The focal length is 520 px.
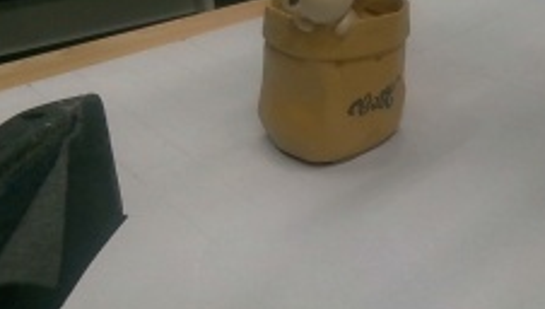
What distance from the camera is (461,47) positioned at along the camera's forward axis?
0.41 m

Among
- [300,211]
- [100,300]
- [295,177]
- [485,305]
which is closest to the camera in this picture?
[485,305]

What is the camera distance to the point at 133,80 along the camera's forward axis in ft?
1.25

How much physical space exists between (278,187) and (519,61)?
9.36 inches

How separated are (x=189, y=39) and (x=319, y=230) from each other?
0.26 meters

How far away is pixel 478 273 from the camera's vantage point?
0.21m

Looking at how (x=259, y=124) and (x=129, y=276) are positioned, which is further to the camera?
(x=259, y=124)

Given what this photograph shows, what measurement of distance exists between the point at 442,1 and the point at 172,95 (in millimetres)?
301

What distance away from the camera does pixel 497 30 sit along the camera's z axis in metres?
0.44

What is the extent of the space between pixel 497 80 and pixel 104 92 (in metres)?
0.27

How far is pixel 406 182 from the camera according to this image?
264mm

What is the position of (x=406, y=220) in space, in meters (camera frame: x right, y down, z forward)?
(0.063, 0.031, 0.239)

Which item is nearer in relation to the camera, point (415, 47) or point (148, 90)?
point (148, 90)

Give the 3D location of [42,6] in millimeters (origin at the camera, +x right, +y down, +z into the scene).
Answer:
(-651, -427, 1601)

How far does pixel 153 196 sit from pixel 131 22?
5.204ft

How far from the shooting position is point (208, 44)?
43.5 centimetres

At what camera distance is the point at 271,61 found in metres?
0.27

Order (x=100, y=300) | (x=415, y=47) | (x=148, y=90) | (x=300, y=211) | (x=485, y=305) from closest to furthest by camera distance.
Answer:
(x=485, y=305) → (x=100, y=300) → (x=300, y=211) → (x=148, y=90) → (x=415, y=47)

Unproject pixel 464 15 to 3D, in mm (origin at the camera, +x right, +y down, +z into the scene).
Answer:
(182, -132, 473)

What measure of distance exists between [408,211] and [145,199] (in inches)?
5.07

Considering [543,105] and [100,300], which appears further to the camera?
[543,105]

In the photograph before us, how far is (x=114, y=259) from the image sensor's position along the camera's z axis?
23.4 centimetres

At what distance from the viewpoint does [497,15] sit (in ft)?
1.54
